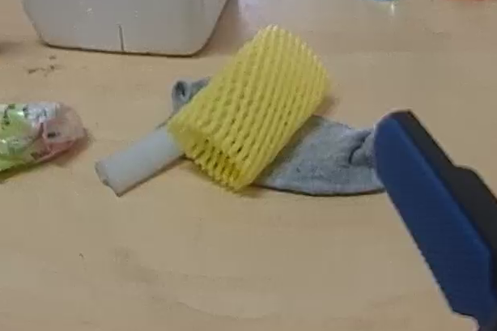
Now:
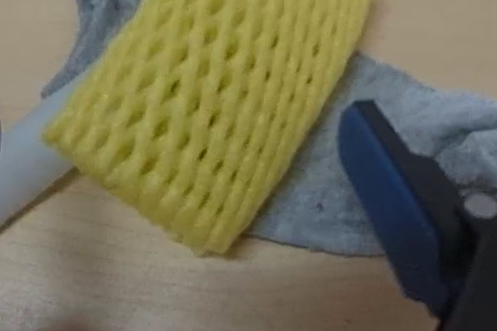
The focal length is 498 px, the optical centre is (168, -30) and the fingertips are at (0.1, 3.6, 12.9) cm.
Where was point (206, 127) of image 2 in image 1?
[236, 131]
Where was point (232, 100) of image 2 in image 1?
[248, 123]
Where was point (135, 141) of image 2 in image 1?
[205, 134]
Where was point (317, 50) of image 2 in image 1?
[291, 111]
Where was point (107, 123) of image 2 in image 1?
[194, 125]
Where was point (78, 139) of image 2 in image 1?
[181, 130]
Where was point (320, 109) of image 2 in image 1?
[290, 136]
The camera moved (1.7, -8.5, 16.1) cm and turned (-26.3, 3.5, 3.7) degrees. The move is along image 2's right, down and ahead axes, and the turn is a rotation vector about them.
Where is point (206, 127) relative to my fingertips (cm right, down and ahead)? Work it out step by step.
In image 1: (236, 131)
Lens distortion: small
Corrected for the turn = (236, 131) rotated by (26.3, -3.5, -3.7) degrees = (205, -107)
Parallax in y = -107 − 127 = -234 px
Pixels from centre = -107 − (-30) = -77 px
Depth = (focal length × move down − pixels from centre × move ahead) / parallax = (498 × (-8.5) − (-77) × 16.1) / (-234) = (-4233 − (-1239.7)) / (-234) = -2993.3 / (-234) = 12.8 cm
Right of the camera ≈ 1.0 cm
Down from the camera ≈ 4.2 cm
From the fingertips = (right, down, depth) − fingertips = (1.0, 4.2, 12.8) − (0.1, 3.6, 12.9) = (0.9, 0.6, -0.1) cm
Between the fingers? yes
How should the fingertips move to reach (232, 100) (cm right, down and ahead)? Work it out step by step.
In image 1: (248, 123)
Lens distortion: small
Corrected for the turn = (248, 123) rotated by (26.3, -3.5, -3.7) degrees = (217, -115)
Parallax in y = -115 − 100 = -215 px
Pixels from centre = -115 − (-30) = -85 px
Depth = (focal length × move down − pixels from centre × move ahead) / parallax = (498 × (-8.5) − (-85) × 16.1) / (-215) = (-4233 − (-1368.5)) / (-215) = -2864.5 / (-215) = 13.3 cm
Right of the camera ≈ 1.8 cm
Down from the camera ≈ 3.6 cm
From the fingertips = (right, down, depth) − fingertips = (1.8, 3.6, 13.3) − (0.1, 3.6, 12.9) = (1.7, 0.0, 0.4) cm
Between the fingers? yes
